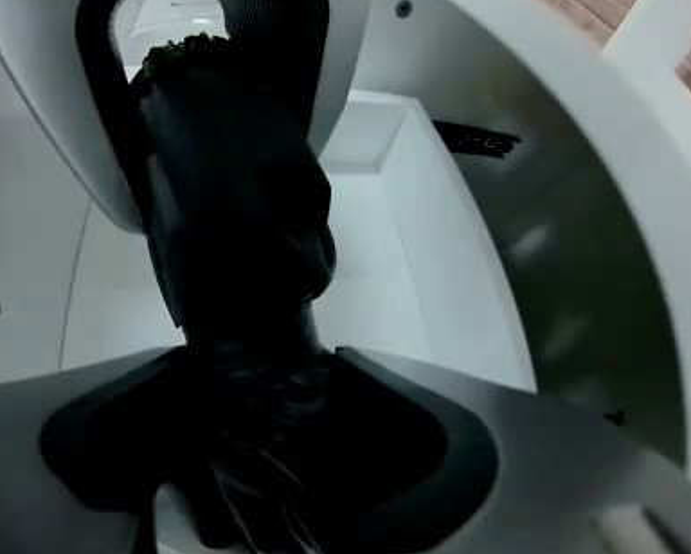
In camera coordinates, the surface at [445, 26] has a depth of 0.208 meters.
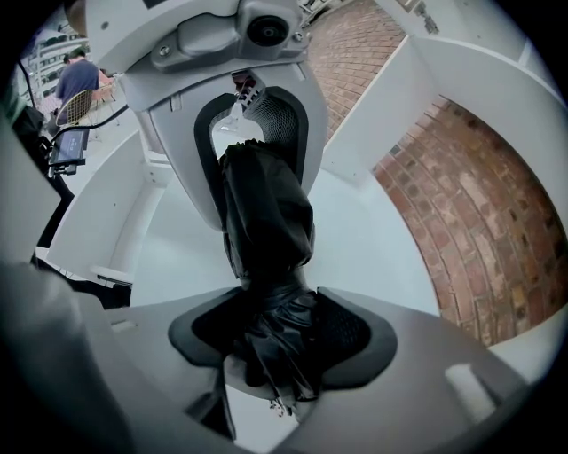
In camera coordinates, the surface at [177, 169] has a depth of 0.068 meters.
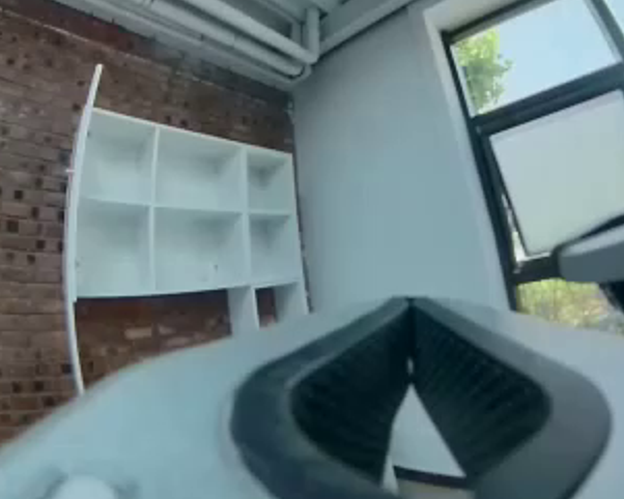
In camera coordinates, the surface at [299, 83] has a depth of 2.070 meters.
